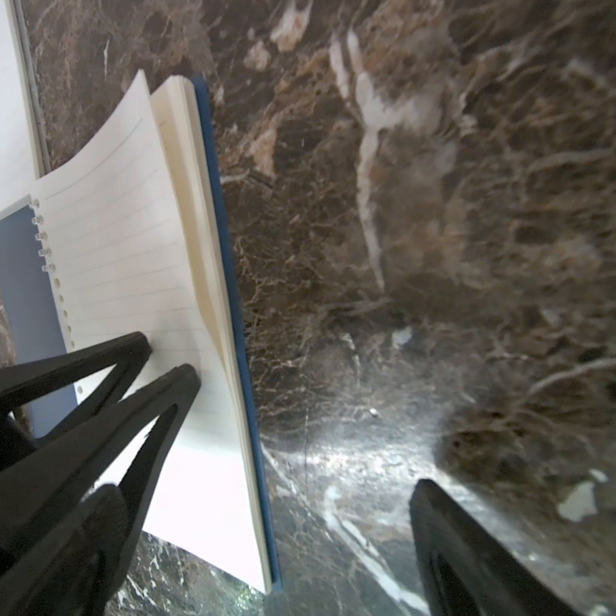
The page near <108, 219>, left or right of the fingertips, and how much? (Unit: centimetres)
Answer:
About 8.6 cm to the left.
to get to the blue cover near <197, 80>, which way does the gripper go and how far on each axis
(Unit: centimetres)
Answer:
It's 2.8 cm to the left, 10.1 cm up and 9.6 cm forward.
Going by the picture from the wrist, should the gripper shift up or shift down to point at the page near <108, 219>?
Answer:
Nudge it up.
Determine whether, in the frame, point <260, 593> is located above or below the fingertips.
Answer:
Point <260, 593> appears below the fingertips in the frame.
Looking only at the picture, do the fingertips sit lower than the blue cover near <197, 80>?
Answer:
Yes.
